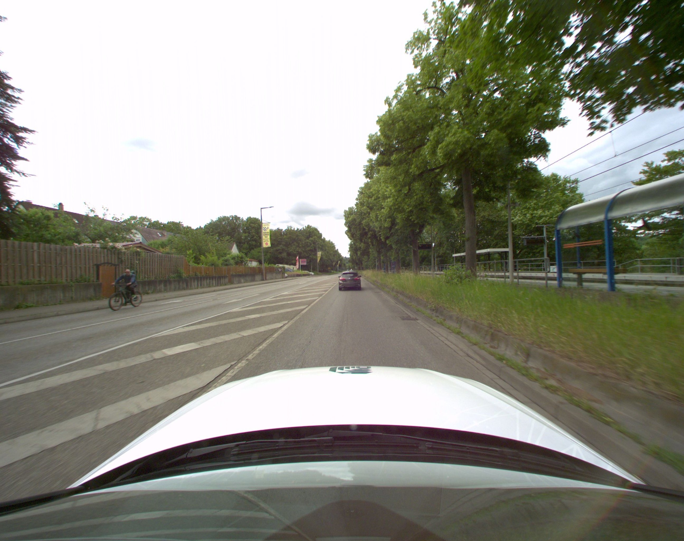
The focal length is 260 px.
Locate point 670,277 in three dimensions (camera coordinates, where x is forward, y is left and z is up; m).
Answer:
(3.54, -4.47, -0.12)

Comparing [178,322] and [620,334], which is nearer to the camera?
[620,334]

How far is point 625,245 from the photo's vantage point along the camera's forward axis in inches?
1055

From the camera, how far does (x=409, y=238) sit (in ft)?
61.5

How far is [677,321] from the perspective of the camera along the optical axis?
293cm

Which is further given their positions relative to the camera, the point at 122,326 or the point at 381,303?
the point at 381,303

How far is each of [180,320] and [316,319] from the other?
4.53m

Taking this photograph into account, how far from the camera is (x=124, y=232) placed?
21.6 metres

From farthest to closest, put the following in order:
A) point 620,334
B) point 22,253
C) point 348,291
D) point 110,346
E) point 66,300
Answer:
1. point 348,291
2. point 66,300
3. point 22,253
4. point 110,346
5. point 620,334

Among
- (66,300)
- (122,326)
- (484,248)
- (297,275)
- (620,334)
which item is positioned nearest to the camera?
(620,334)

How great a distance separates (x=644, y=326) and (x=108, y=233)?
94.9 feet

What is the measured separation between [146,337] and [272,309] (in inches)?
185

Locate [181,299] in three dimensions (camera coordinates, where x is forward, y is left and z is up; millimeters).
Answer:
(15305, 9892, -1778)

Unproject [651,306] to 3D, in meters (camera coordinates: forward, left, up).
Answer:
(3.30, -3.93, -0.47)

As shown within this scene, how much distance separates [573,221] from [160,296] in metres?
20.0

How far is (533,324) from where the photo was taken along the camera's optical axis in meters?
4.00

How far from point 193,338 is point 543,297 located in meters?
7.50

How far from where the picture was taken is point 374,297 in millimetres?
14342

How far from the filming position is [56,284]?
39.1 feet

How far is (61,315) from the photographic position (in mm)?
9586

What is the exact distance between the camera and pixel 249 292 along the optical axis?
19.0 meters

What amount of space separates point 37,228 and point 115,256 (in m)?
7.25
